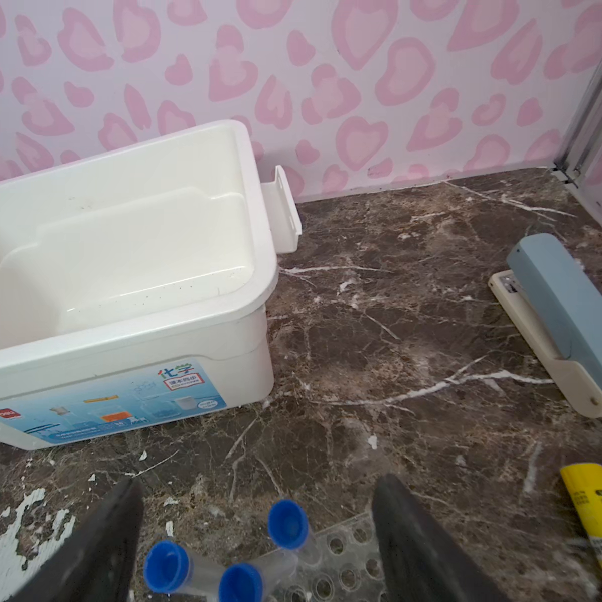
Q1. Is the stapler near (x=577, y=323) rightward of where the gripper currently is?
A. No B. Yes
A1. B

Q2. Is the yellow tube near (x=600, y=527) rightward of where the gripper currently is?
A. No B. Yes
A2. B

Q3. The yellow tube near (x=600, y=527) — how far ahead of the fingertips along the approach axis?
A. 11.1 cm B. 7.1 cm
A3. B

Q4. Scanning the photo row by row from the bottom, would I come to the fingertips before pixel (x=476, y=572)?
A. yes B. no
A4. B

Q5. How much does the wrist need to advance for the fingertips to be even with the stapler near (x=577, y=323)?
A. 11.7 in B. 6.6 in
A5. B

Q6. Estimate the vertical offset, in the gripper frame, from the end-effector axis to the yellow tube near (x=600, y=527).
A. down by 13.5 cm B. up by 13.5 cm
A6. A

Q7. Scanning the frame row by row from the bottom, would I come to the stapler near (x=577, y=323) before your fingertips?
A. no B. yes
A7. A

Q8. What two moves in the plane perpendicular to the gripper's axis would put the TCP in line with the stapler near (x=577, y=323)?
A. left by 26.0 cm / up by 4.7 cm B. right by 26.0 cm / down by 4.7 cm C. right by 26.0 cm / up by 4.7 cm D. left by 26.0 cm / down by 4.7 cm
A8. B

